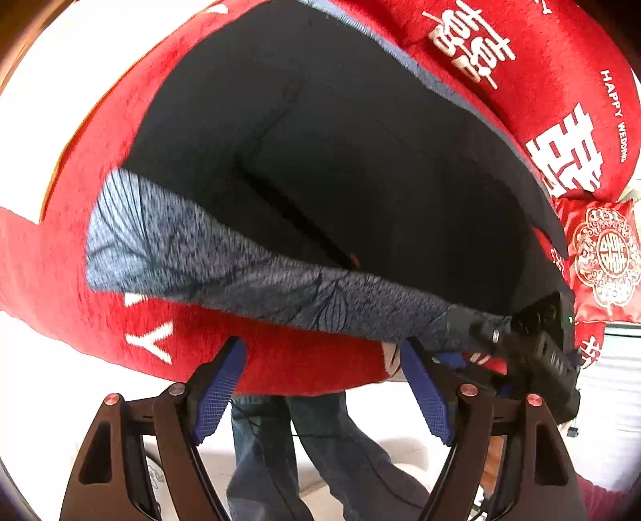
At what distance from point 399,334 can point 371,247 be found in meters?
0.07

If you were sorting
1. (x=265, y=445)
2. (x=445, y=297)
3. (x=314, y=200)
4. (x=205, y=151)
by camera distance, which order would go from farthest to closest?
(x=265, y=445)
(x=445, y=297)
(x=314, y=200)
(x=205, y=151)

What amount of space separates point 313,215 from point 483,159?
26.6cm

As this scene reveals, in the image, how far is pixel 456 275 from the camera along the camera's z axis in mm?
187

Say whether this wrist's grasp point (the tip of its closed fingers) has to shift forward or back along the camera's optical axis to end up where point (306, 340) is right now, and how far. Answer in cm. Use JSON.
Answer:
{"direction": "forward", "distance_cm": 3.5}

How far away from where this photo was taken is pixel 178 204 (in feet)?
0.27

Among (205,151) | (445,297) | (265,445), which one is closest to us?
(205,151)

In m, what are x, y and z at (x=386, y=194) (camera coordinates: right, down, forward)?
(0.044, -0.052, 0.154)

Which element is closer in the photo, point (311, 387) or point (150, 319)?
point (150, 319)

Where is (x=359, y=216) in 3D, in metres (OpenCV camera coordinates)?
(0.023, -0.034, 0.142)

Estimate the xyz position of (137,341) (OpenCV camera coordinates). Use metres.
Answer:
(-0.119, 0.045, 0.124)

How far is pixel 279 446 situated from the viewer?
401 millimetres

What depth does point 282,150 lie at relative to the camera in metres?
0.12

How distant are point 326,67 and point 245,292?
0.17 metres

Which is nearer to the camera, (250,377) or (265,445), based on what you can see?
(250,377)

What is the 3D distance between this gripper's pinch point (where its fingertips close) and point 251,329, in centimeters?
4.8

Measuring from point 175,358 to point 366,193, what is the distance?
0.17 metres

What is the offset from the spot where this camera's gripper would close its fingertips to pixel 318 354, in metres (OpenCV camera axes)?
(-0.001, 0.025, 0.043)

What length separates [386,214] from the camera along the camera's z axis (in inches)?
6.03

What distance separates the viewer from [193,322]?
0.14 meters

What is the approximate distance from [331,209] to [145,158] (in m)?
0.10

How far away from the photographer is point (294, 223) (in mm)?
121

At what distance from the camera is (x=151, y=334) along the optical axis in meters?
0.13

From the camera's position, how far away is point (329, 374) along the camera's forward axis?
0.608 ft

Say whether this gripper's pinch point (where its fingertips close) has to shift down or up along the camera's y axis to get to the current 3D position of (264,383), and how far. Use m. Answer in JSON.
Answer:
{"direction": "down", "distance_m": 0.048}

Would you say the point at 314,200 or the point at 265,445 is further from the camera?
the point at 265,445

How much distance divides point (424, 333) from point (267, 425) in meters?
0.44
